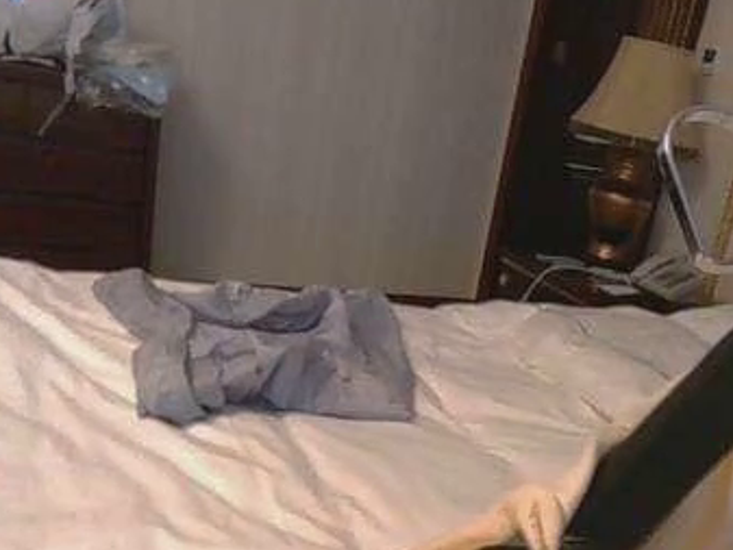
Question: Say the depth of the point at x=55, y=11. [metres]
Answer: 2.96 m

Question: Please tell me the depth of the point at x=33, y=5 as seen from the camera. [metres]
Answer: 2.99 m

Question: What's the distance to the point at x=640, y=231 from the camera position (metres)?
Answer: 2.82 m

